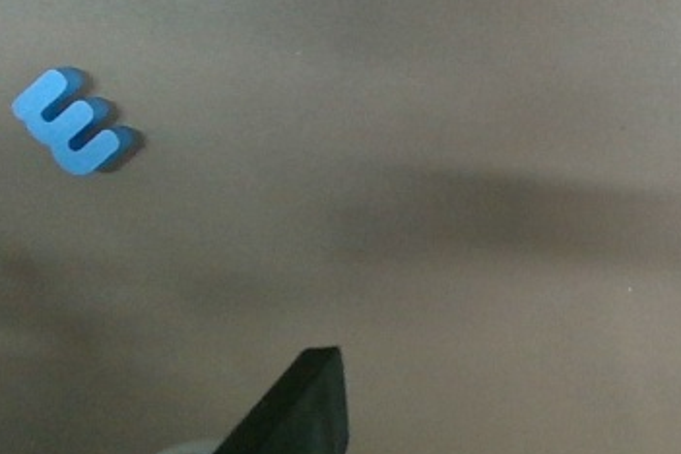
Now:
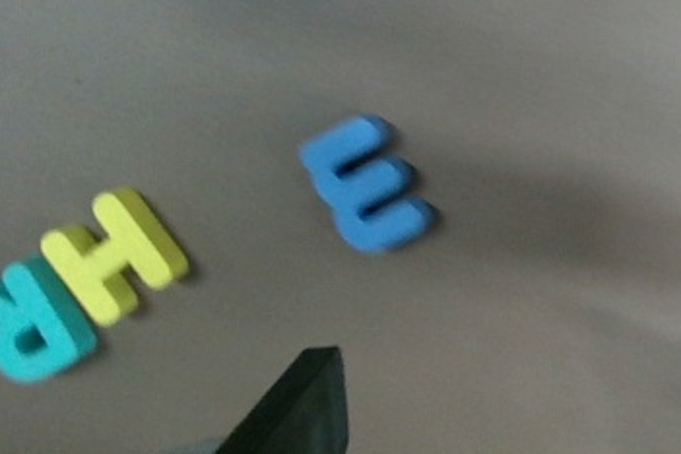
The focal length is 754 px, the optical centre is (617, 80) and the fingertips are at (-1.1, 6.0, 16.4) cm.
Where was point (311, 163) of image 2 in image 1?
[22, 114]
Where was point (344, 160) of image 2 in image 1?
[48, 106]
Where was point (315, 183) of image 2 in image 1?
[28, 128]
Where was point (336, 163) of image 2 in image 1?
[43, 110]
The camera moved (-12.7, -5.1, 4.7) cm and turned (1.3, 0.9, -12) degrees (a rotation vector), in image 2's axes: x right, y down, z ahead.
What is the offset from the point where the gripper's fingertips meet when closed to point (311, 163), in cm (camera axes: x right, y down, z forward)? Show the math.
In image 1: (22, 114)
Lens distortion: small
Without the rotation = (22, 114) rotated by (-1.3, -0.9, 12) degrees = (7, 4)
Parallax in x = 7 - 311 = -304 px
Pixels from centre = 7 - 617 = -610 px
Depth = (focal length × move right - pixels from centre × move ahead) / parallax = (754 × (-12.7) - (-610) × 4.7) / (-304) = (-9575.8 - (-2867)) / (-304) = -6708.8 / (-304) = 22.1 cm
Right of the camera = (x - centre x) × depth / focal length = (311 - 617) × 22.1 / 754 = -9.0 cm
Down from the camera = (y - centre y) × depth / focal length = (163 - 80) × 22.1 / 754 = 2.4 cm
Offset = (right, down, depth) - fingertips = (-9.0, 2.4, 22.1) - (-1.1, 6.0, 16.4) = (-7.9, -3.6, 5.7) cm
If I closed now, would that point be between the fingertips? no
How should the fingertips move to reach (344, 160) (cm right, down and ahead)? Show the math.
In image 1: (48, 106)
Lens distortion: small
Without the rotation = (48, 106) rotated by (-1.3, -0.9, 12) degrees = (35, 2)
Parallax in x = 35 - 344 = -309 px
Pixels from centre = 35 - 617 = -582 px
Depth = (focal length × move right - pixels from centre × move ahead) / parallax = (754 × (-12.7) - (-582) × 4.7) / (-309) = (-9575.8 - (-2735.4)) / (-309) = -6840.4 / (-309) = 22.1 cm
Right of the camera = (x - centre x) × depth / focal length = (344 - 617) × 22.1 / 754 = -8.0 cm
Down from the camera = (y - centre y) × depth / focal length = (160 - 80) × 22.1 / 754 = 2.3 cm
Offset = (right, down, depth) - fingertips = (-8.0, 2.3, 22.1) - (-1.1, 6.0, 16.4) = (-6.9, -3.7, 5.7) cm
If I closed now, would that point be between the fingertips? no
